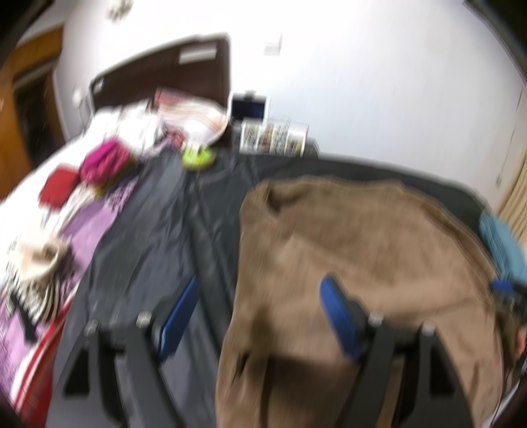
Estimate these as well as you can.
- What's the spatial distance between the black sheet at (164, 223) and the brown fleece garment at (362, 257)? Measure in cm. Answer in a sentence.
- The actual distance between the black sheet at (164, 223) and the brown fleece garment at (362, 257) is close to 30.7 centimetres.
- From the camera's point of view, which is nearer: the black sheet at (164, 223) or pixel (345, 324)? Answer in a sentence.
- Weighing the black sheet at (164, 223) against pixel (345, 324) for camera distance, the nearer is pixel (345, 324).
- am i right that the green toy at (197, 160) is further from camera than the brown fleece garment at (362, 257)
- yes
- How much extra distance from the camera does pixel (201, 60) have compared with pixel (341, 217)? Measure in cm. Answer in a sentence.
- The additional distance from the camera to pixel (201, 60), beyond pixel (341, 217), is 54.9 centimetres.
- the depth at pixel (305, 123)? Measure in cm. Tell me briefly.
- Looking through the camera, pixel (305, 123) is about 98.3 centimetres away.
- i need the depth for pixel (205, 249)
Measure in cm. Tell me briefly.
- Pixel (205, 249) lies at roughly 27.4 centimetres from the camera.
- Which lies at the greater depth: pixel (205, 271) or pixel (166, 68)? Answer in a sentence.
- Out of pixel (205, 271) and pixel (166, 68), the one further from the camera is pixel (166, 68).
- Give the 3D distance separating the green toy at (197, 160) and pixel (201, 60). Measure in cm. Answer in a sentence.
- Pixel (201, 60) lies at a distance from the green toy at (197, 160) of about 94.8 centimetres.
